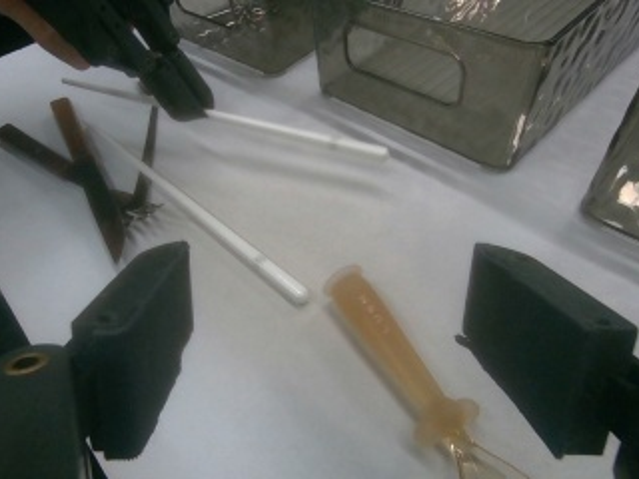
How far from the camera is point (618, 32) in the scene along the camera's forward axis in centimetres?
26.5

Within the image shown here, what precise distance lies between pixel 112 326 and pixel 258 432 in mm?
129

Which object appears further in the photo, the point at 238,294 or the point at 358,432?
the point at 238,294

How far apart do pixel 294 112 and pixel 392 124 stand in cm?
7.1

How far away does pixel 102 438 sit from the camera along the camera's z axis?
66 mm

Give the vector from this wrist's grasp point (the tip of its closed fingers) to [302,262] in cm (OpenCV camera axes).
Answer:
(-1.0, 0.5, 11.5)

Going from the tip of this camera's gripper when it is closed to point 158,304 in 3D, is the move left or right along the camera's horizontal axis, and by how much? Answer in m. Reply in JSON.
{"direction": "left", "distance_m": 0.029}

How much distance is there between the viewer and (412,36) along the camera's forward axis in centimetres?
23.5

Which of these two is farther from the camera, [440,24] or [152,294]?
[440,24]

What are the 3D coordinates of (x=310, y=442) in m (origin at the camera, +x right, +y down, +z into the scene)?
(-0.004, 0.080, 0.171)

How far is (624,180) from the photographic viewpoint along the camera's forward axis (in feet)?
0.667

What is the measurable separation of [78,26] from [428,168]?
203 mm

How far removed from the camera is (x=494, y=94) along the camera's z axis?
224 millimetres

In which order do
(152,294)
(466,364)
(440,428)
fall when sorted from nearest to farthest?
1. (152,294)
2. (440,428)
3. (466,364)

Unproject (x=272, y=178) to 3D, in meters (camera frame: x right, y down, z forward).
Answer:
(-0.030, -0.038, 0.271)

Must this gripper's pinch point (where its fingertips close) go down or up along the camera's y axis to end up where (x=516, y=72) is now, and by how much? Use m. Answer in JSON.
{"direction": "up", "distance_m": 0.085}

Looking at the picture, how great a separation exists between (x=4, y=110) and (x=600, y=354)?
0.445 metres

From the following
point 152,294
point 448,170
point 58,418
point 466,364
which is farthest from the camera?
point 448,170

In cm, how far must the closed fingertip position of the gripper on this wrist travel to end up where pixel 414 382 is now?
8.8

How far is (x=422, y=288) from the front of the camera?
0.693 ft

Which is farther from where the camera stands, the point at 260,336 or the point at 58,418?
the point at 260,336

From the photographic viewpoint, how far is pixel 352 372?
187mm

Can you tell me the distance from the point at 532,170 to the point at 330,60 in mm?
145

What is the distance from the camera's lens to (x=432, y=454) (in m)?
0.165

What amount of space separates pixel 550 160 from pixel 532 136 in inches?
0.81

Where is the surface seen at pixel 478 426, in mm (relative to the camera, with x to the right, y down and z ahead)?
(61, 72, 170)

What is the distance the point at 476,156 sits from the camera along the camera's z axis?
25.8 centimetres
